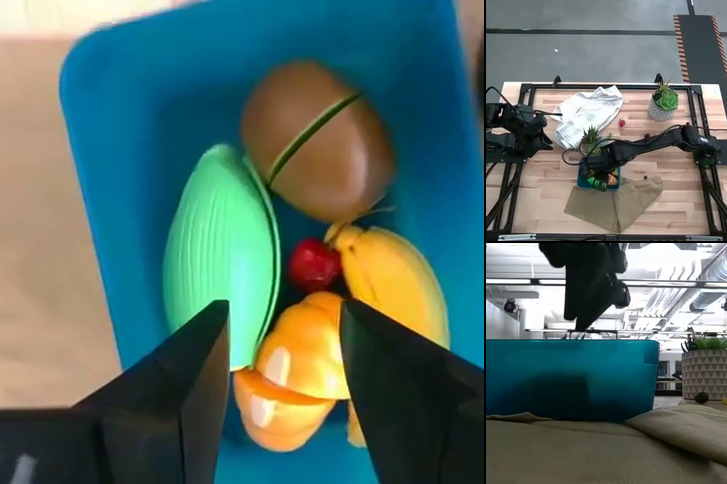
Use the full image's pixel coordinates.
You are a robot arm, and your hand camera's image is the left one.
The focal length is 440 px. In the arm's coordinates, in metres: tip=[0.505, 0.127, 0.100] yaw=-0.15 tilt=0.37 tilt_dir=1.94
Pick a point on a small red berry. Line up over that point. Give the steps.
Small red berry: at (311, 263)
Spot straight below the gripper: (309, 279)
Gap right in the image ~ 0.000 m
Gap up in the image ~ 0.007 m
Image right, in the arm's axes = (cos(yaw), sin(yaw)) = (cos(-0.15), sin(-0.15)) = (0.989, -0.149)
Image up, in the arm's axes = (-sin(yaw), cos(yaw)) = (0.149, 0.989)
Move = gap right * image right + gap up * image up = 0.000 * (0.989, -0.149) + 0.007 * (0.149, 0.989) = (0.001, 0.007) m
New position = tip + move = (0.505, 0.127) + (0.001, 0.007) = (0.506, 0.134) m
Length of the move = sqrt(0.001**2 + 0.007**2) = 0.007 m
Lined up before the move (within 0.02 m)? 0.007 < 0.02, so yes
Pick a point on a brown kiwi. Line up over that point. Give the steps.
Brown kiwi: at (320, 135)
Spot straight below the gripper: (309, 279)
Gap right in the image ~ 0.005 m
Gap up in the image ~ 0.054 m
Image right, in the arm's axes = (cos(yaw), sin(yaw)) = (cos(-0.15), sin(-0.15)) = (0.989, -0.149)
Image up, in the arm's axes = (-sin(yaw), cos(yaw)) = (0.149, 0.989)
Move = gap right * image right + gap up * image up = 0.005 * (0.989, -0.149) + 0.054 * (0.149, 0.989) = (0.013, 0.053) m
New position = tip + move = (0.505, 0.127) + (0.013, 0.053) = (0.518, 0.180) m
Length of the move = sqrt(0.013**2 + 0.053**2) = 0.055 m
Lined up before the move (within 0.02 m)? 0.055 >= 0.02, so no
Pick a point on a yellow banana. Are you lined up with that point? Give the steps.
Yellow banana: at (394, 275)
Spot straight below the gripper: (309, 279)
Gap right in the image ~ 0.033 m
Gap up in the image ~ 0.004 m
Image right, in the arm's axes = (cos(yaw), sin(yaw)) = (cos(-0.15), sin(-0.15)) = (0.989, -0.149)
Image up, in the arm's axes = (-sin(yaw), cos(yaw)) = (0.149, 0.989)
Move = gap right * image right + gap up * image up = 0.033 * (0.989, -0.149) + 0.004 * (0.149, 0.989) = (0.033, -0.001) m
New position = tip + move = (0.505, 0.127) + (0.033, -0.001) = (0.538, 0.126) m
Length of the move = sqrt(0.033**2 + (-0.001)**2) = 0.033 m
Lined up (within 0.02 m)? 0.033 >= 0.02, so no
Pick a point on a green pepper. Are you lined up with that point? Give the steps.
Green pepper: at (219, 257)
Spot straight below the gripper: (309, 279)
Gap right in the image ~ -0.033 m
Gap up in the image ~ 0.010 m
Image right, in the arm's axes = (cos(yaw), sin(yaw)) = (cos(-0.15), sin(-0.15)) = (0.989, -0.149)
Image up, in the arm's axes = (-sin(yaw), cos(yaw)) = (0.149, 0.989)
Move = gap right * image right + gap up * image up = -0.033 * (0.989, -0.149) + 0.010 * (0.149, 0.989) = (-0.031, 0.015) m
New position = tip + move = (0.505, 0.127) + (-0.031, 0.015) = (0.474, 0.142) m
Length of the move = sqrt((-0.031)**2 + 0.015**2) = 0.034 m
Lined up (within 0.02 m)? 0.034 >= 0.02, so no
